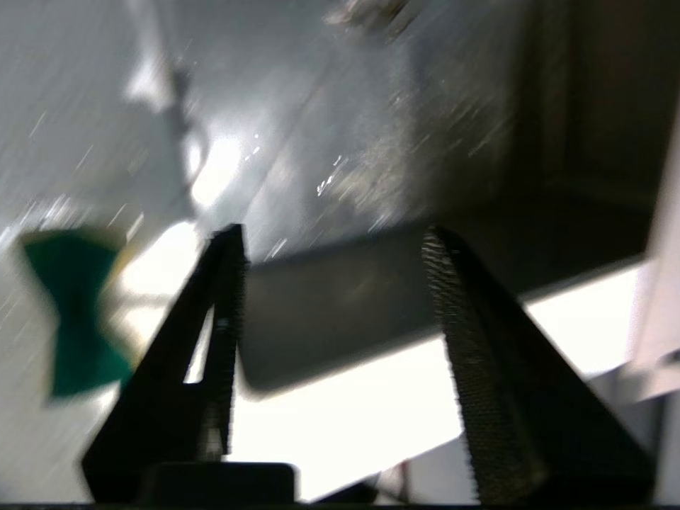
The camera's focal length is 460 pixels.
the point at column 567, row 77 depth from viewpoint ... 59 centimeters
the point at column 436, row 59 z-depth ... 54 centimeters
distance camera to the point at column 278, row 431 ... 31 centimeters
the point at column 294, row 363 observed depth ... 32 centimeters
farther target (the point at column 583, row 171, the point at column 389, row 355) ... The point at column 583, row 171
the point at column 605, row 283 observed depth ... 40 centimeters
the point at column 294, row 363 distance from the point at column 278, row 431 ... 5 centimeters
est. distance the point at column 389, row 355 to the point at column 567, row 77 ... 46 centimeters
